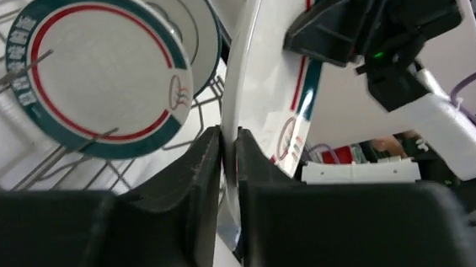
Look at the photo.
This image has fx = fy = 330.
Q: How far ahead of your fingertips is the plate seen at (x=114, y=73), counting only the way the gripper faces?
A: 169 millimeters
Q: What lateral correction lines the TCP up with the rack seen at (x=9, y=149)?
A: Left 255 millimeters
Q: 200 millimeters forward along the gripper axis — would that still leave it short of the rack?
A: No
Q: lateral offset of the plate seen at (x=114, y=73) from the end effector's fingertips.
A: Left 132 millimeters
